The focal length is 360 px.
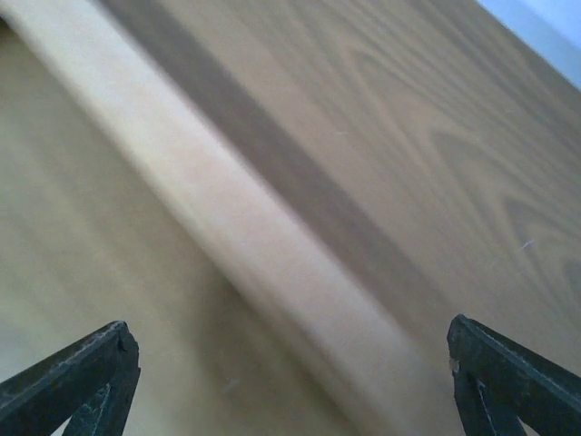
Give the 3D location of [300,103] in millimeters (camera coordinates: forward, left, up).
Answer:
(136, -3, 45)

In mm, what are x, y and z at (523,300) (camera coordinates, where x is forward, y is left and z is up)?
(123, -81, -28)

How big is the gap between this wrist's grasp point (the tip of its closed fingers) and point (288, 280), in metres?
0.028

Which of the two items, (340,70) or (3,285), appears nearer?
(3,285)

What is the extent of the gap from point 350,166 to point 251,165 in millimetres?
36

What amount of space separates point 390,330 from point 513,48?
126 mm

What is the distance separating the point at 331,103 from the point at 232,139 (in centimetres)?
4.1

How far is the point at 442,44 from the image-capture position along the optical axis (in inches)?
5.71

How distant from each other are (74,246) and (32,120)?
0.052 meters

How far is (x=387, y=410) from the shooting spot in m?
0.111

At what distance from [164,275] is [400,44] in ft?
0.421

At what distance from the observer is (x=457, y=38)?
0.479ft

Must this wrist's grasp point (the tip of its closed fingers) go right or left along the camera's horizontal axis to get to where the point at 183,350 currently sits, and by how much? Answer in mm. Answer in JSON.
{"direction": "left", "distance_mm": 36}

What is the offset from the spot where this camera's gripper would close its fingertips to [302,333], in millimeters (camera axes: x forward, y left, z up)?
(21, -3, -5)

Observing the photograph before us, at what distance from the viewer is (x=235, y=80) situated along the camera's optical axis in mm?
138

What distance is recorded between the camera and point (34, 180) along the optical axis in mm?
126

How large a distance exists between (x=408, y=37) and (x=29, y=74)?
15.0 cm

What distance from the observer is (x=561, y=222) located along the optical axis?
12.9 centimetres

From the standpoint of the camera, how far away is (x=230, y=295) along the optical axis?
4.69 inches

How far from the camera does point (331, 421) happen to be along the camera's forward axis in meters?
0.112

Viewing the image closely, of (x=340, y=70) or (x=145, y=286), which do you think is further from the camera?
(x=340, y=70)

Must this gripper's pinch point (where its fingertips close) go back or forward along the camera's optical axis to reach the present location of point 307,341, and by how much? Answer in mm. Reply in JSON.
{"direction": "forward", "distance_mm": 21}

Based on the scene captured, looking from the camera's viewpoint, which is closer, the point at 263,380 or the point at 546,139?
the point at 263,380

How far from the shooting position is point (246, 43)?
14.2cm

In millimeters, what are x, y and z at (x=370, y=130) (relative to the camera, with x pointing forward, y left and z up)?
(135, -30, 34)
